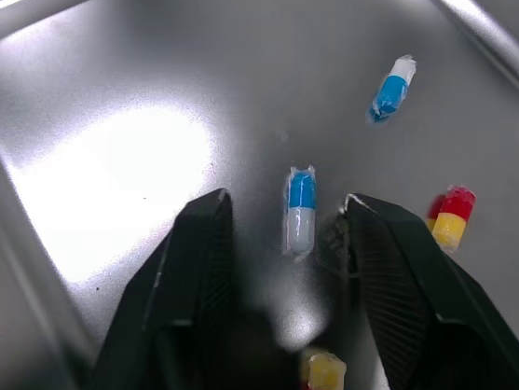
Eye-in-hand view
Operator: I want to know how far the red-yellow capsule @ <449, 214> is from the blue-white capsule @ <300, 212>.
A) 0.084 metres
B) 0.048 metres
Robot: B) 0.048 metres
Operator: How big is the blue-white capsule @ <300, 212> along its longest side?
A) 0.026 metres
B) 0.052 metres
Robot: A) 0.026 metres
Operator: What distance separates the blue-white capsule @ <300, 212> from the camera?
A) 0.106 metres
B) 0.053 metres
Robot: A) 0.106 metres
